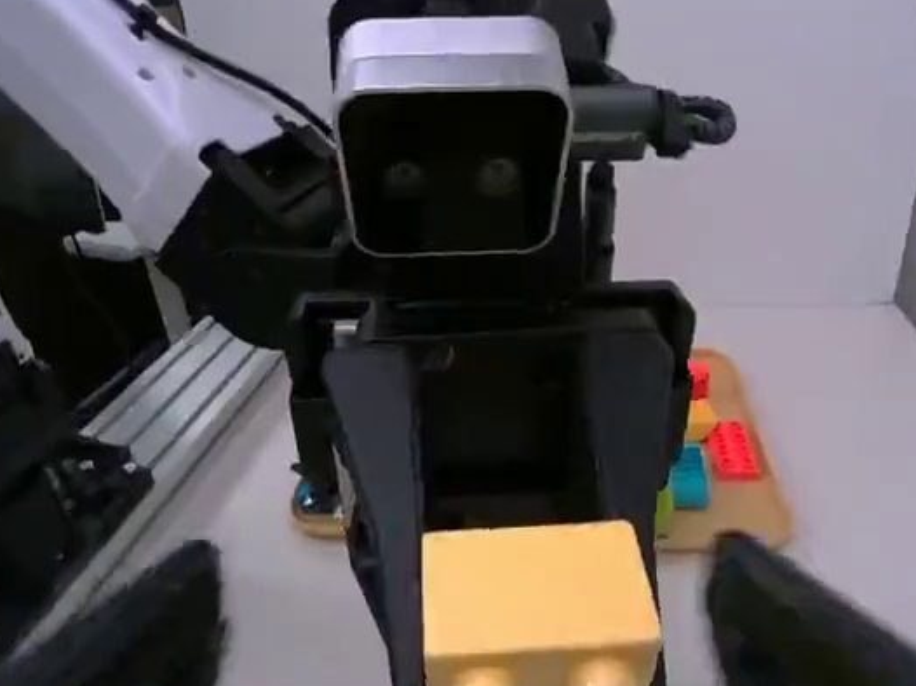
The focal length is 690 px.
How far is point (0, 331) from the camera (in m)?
0.385
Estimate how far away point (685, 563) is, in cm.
47.0
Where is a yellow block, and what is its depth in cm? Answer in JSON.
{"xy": [540, 620], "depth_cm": 8.4}
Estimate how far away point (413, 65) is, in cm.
11.5
